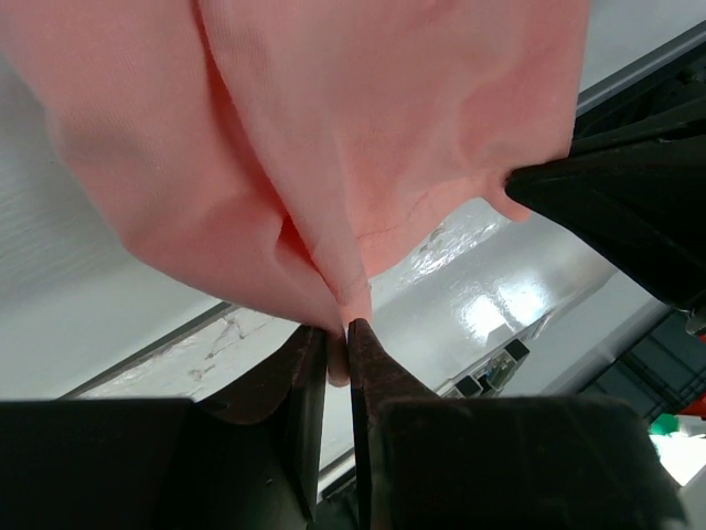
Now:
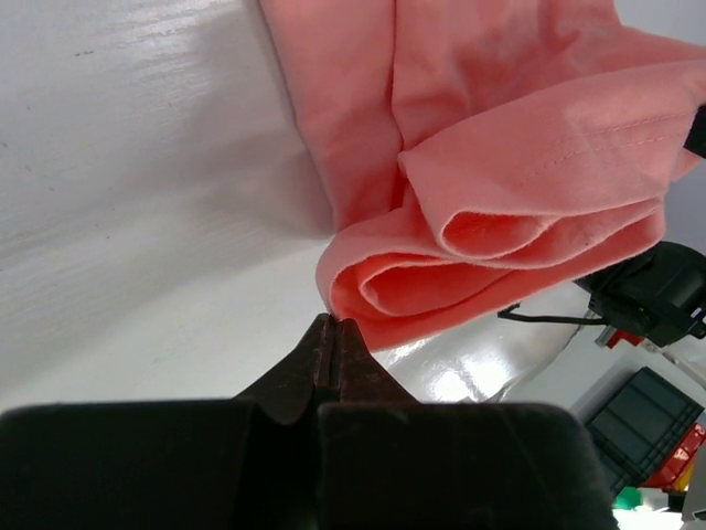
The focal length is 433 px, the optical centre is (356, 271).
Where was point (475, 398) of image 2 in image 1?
[512, 326]
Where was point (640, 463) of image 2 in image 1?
[680, 391]
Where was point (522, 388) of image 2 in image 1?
[563, 317]
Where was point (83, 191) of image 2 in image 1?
out of view
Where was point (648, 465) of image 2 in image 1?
[689, 393]
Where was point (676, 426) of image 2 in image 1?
out of view
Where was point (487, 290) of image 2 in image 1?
moved
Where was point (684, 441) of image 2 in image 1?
out of view
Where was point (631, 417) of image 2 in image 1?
[675, 346]
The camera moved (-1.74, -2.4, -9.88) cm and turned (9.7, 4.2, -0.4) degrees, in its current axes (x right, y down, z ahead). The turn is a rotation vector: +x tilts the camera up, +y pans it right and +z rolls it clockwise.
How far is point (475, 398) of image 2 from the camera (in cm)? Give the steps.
In image 1: (512, 326)
Lens distortion: small
Without the rotation = (512, 326) rotated by (-9.7, -4.2, 0.4) degrees = (481, 402)
Parallax in x = 481 - 475 = 6 px, too small to triangulate
Depth by eye ≈ 73.7 cm
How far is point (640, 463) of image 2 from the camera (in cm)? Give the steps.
In image 1: (680, 391)
Lens distortion: small
Without the rotation = (680, 391) rotated by (-9.7, -4.2, 0.4) degrees = (650, 468)
Parallax in x = 650 - 640 = 10 px
Pixels from centre = 650 - 356 = 294 px
Depth = (focal length · move right - pixels from centre · move ahead) / parallax = (433 · (-1.74) - 294 · (-9.88)) / 10 = (-753.42 - (-2904.72)) / 10 = 2151.3 / 10 = 215.1 cm
